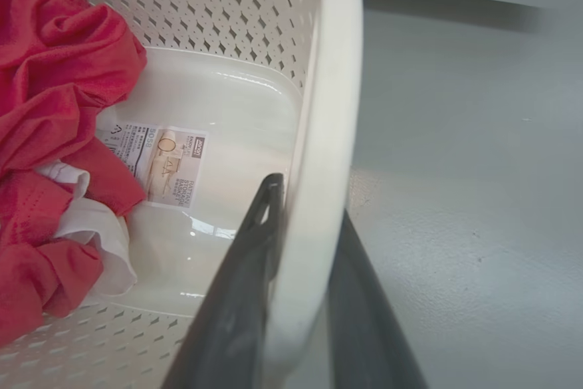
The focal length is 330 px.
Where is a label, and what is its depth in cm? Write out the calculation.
Pixel: (161, 151)
Opposite edges: (146, 200), (153, 125)
Span in pixels = sqrt((153 - 146)**2 + (200 - 125)**2) = 75 px
Physical span ~ 5.0 cm
Depth = focal length * physical span / span in pixels = 330 * 5.0 / 75 = 22.0 cm
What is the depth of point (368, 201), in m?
0.216
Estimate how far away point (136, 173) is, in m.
0.209
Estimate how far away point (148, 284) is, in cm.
20.2
